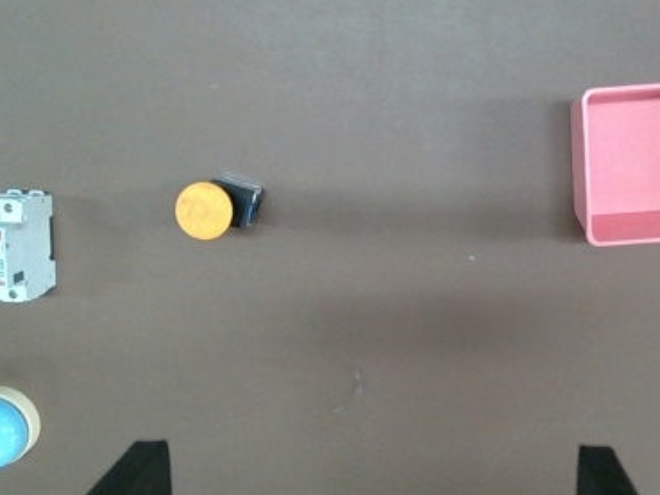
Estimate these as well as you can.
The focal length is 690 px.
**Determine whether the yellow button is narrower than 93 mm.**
Yes

